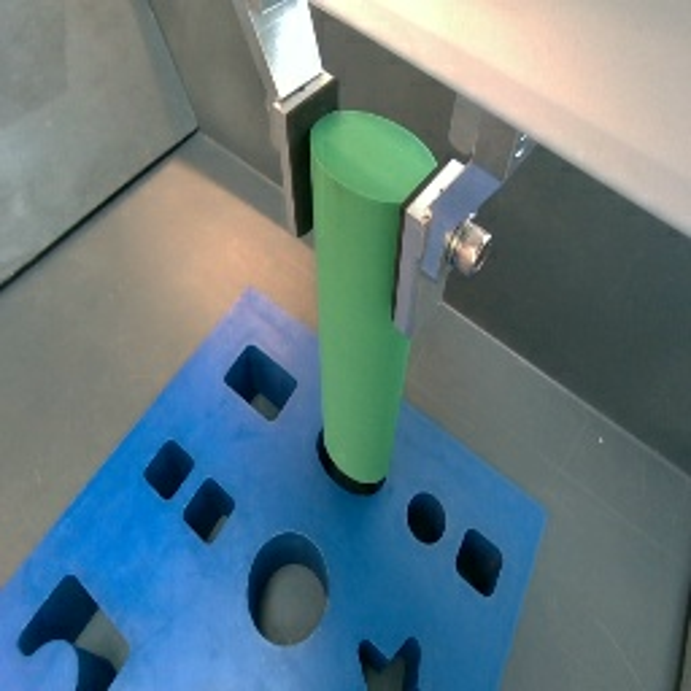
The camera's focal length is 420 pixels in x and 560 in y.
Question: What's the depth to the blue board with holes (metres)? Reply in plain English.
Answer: Measured from the camera, the blue board with holes is 0.221 m away.

